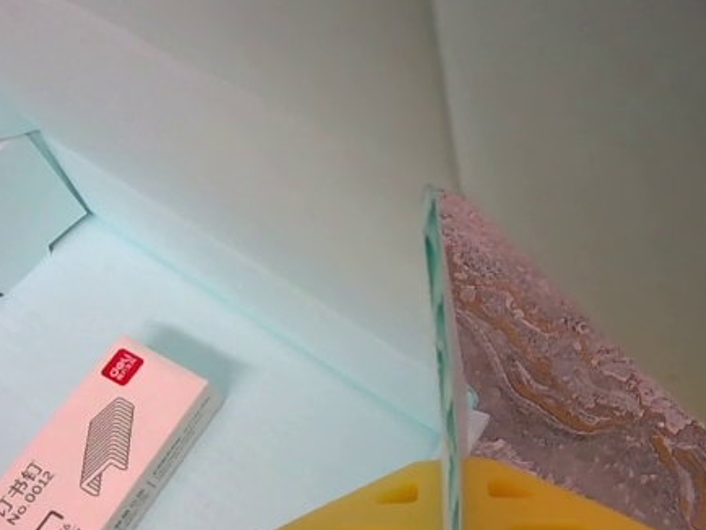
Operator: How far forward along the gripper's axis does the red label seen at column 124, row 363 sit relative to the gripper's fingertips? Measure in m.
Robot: The forward offset of the red label seen at column 124, row 363 from the gripper's fingertips along the gripper's pointing direction is 0.071m.
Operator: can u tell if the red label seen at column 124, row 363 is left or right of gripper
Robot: Relative to the gripper, the red label seen at column 124, row 363 is on the left.
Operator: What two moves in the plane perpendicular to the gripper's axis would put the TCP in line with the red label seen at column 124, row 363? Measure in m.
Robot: To center the red label seen at column 124, row 363 on the tool axis, the gripper moves 0.087m to the left and 0.027m down.
